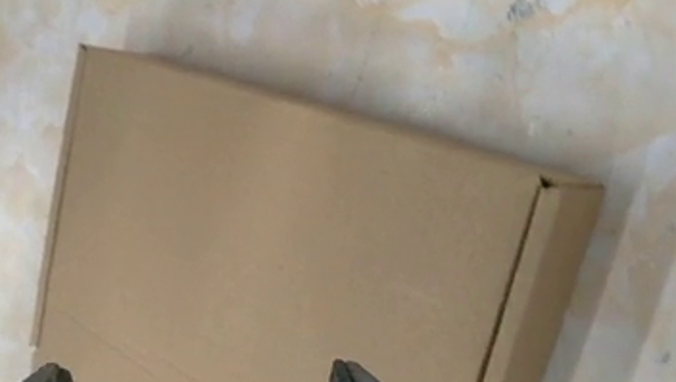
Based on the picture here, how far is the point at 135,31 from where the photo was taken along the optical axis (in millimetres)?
349

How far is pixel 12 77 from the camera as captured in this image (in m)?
0.41

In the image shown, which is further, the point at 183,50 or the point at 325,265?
the point at 183,50

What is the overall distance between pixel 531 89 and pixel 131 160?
5.58 inches

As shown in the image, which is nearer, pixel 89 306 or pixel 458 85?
pixel 458 85

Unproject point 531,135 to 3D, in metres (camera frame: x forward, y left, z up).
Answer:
(0.243, -0.053, 0.015)

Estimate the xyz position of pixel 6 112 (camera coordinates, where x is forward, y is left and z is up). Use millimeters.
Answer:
(413, 170, 41)

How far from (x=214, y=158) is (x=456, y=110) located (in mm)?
78

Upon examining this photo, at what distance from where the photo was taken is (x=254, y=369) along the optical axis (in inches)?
10.24

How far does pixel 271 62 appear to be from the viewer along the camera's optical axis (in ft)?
0.99

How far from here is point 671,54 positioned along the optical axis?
8.70 inches

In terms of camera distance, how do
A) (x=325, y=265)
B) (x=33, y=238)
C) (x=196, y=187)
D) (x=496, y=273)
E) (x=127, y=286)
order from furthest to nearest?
(x=33, y=238)
(x=127, y=286)
(x=196, y=187)
(x=325, y=265)
(x=496, y=273)

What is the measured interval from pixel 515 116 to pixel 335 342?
0.269 ft

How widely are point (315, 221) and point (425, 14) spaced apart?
7.3 centimetres

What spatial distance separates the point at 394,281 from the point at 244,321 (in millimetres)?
59

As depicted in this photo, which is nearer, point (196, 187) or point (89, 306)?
point (196, 187)

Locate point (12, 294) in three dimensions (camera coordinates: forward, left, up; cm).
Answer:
(40.9, 16.8, -5.3)

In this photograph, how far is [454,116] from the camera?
25.7 centimetres

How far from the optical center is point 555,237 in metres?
0.21

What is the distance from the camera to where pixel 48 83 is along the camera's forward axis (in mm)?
390

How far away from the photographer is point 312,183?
0.25 meters

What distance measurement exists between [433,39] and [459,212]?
67 mm

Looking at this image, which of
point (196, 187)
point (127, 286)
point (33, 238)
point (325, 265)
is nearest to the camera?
point (325, 265)
